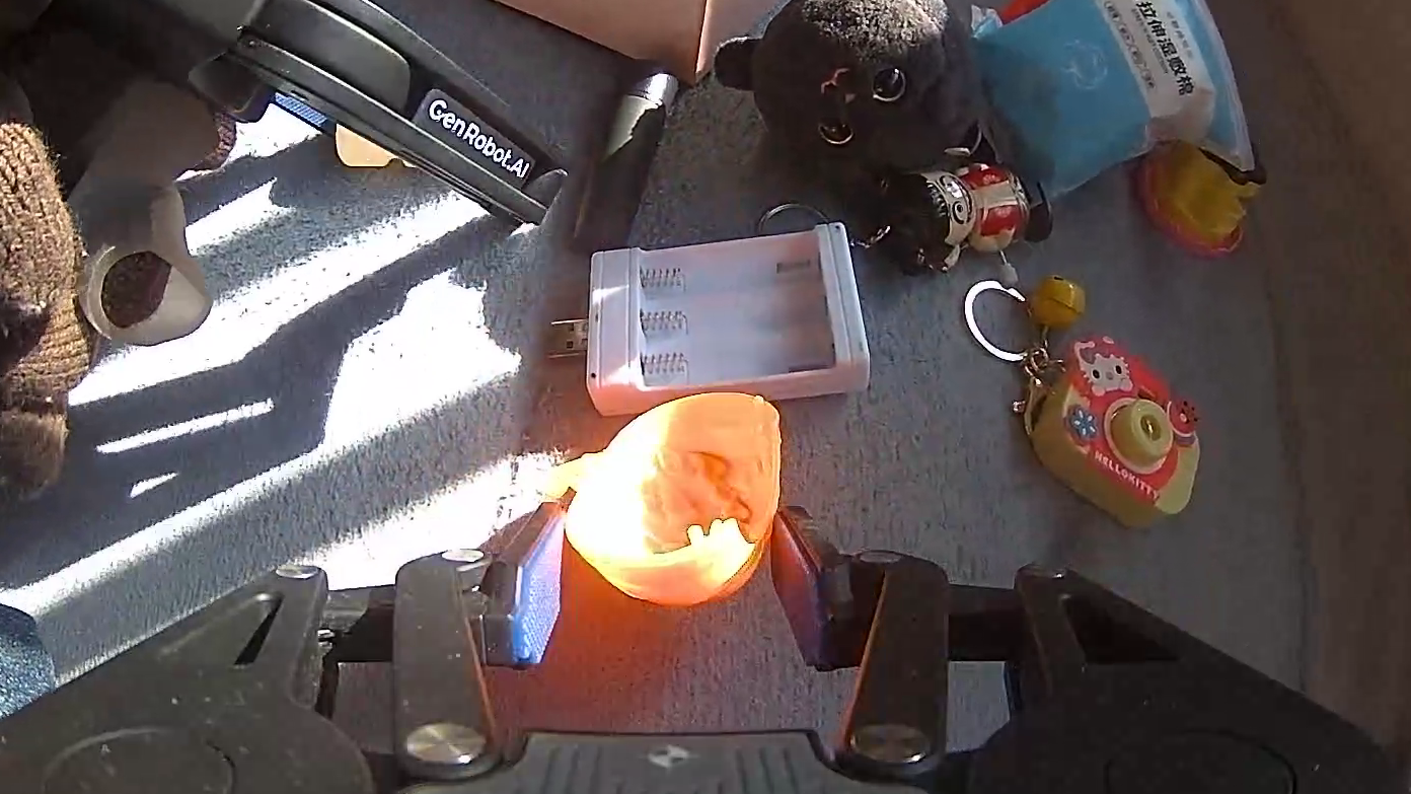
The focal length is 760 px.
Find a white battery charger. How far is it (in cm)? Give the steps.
Position in the image: (726, 317)
Opposite edges: (585, 336), (860, 306)
Size in pixels = √((860 − 585)² + (336 − 306)²) = 277 px
Actual size ≈ 7.5 cm
Distance from the camera = focal length × actual size ÷ size in pixels = 760 × 7.5 ÷ 277 = 20.6 cm
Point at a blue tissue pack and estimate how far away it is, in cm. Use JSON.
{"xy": [1106, 64], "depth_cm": 22.2}
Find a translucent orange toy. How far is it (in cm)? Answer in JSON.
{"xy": [675, 505], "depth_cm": 14.1}
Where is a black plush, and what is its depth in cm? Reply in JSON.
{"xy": [863, 64], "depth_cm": 19.5}
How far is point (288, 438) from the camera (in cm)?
19.8
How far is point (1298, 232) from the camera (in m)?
0.277
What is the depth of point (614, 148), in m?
0.243
